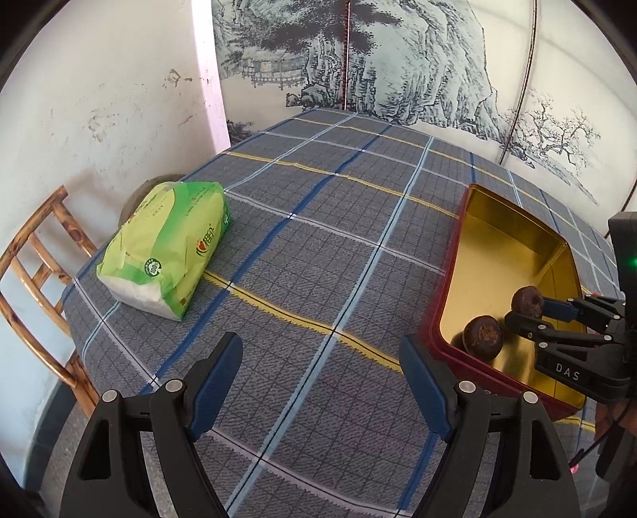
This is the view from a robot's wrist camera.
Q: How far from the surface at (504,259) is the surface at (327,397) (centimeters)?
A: 25.8 centimeters.
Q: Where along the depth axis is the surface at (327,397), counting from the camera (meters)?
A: 0.154 meters.
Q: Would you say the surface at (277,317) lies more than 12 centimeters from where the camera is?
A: Yes.
